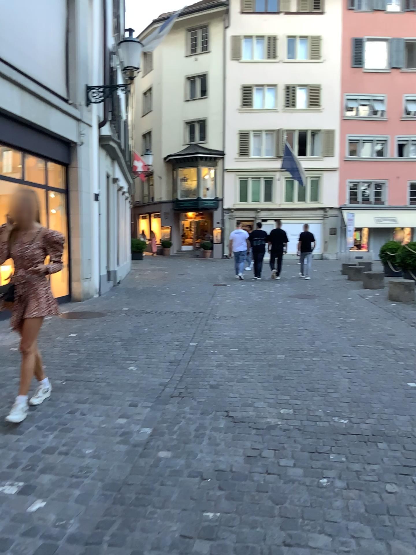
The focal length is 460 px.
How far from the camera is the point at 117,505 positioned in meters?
2.29

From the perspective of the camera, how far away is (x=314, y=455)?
276 centimetres

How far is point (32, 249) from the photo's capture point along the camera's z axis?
346cm

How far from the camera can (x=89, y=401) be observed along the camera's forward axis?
369 centimetres

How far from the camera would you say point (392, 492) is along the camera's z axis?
2.36 metres

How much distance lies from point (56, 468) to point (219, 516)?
40.7 inches

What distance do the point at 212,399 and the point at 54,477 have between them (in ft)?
4.92

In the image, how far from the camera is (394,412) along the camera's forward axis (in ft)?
11.2

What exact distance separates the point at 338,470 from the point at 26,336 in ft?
7.69

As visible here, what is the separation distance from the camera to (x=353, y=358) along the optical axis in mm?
4809

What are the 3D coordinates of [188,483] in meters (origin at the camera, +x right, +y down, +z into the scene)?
(-0.10, 1.15, 2.49)

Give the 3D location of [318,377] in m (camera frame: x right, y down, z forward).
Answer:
(1.03, 0.98, 4.24)

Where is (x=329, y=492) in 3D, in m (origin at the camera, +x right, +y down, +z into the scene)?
(0.63, 1.13, 2.36)

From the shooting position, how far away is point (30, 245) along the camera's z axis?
3457 mm

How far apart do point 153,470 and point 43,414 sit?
47.2 inches

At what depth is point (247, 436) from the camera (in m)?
3.06

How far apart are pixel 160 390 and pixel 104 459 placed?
124cm
